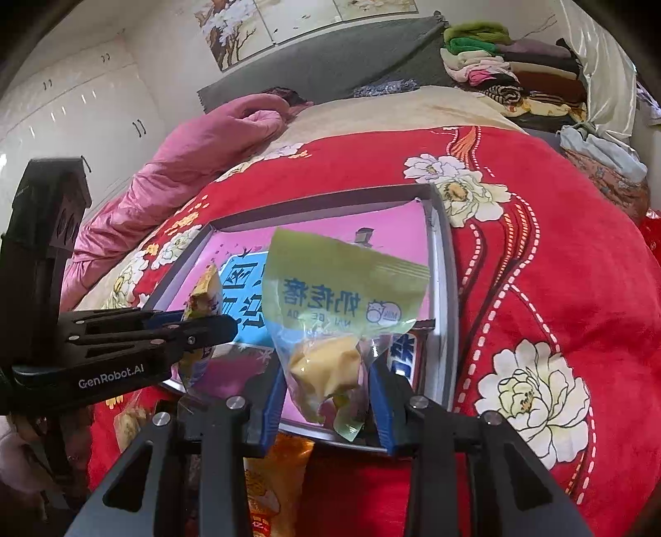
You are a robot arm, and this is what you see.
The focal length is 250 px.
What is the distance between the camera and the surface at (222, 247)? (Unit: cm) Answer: Roughly 31.9 cm.
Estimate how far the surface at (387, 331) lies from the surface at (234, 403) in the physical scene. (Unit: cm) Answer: Roughly 7.2 cm.
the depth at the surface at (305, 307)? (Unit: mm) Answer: Roughly 106 mm.
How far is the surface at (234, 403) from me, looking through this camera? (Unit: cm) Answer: Roughly 7.6 cm.
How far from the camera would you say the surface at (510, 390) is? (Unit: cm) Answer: Roughly 11.4 cm.
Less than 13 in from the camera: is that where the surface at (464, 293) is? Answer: Yep.
